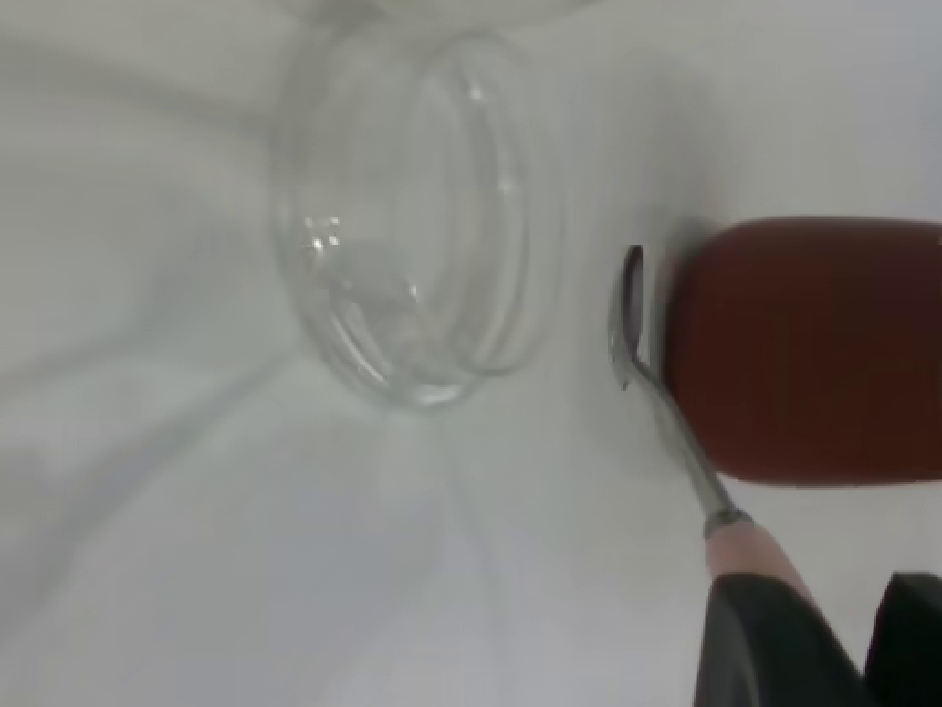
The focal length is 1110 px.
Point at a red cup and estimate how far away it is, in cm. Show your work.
Location: (818, 349)
Opposite edges: (817, 220), (817, 485)
Size in pixels = 485 - 220 = 265 px
Physical size ≈ 8.9 cm
Depth = focal length · physical size / size in pixels = 1110 · 8.9 / 265 = 37.3 cm
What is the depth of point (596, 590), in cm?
35.9
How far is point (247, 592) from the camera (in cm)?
22.9
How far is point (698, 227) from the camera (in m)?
0.419
